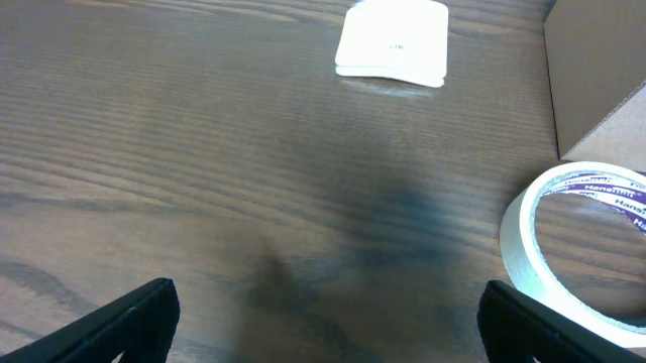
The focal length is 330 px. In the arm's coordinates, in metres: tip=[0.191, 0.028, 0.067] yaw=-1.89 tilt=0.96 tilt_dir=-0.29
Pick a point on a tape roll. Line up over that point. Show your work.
Tape roll: at (611, 185)
Where the gripper would land: (328, 325)
Gap right in the picture ≈ 0.155 m
Gap up in the picture ≈ 0.069 m
Picture right, in the arm's axes = (cos(yaw), sin(yaw)) = (cos(-1.89), sin(-1.89)) = (-0.314, -0.949)
Picture up, in the arm's axes = (-sin(yaw), cos(yaw)) = (0.949, -0.314)
Move = gap right · picture right + gap up · picture up = 0.155 · (-0.314, -0.949) + 0.069 · (0.949, -0.314) = (0.017, -0.169) m
Goal = tip + move = (0.191, 0.028) + (0.017, -0.169) = (0.208, -0.141) m
Length of the move = √(0.017² + (-0.169)²) = 0.170 m
Lined up to begin with (within 0.02 m)? 0.170 ≥ 0.02, so no
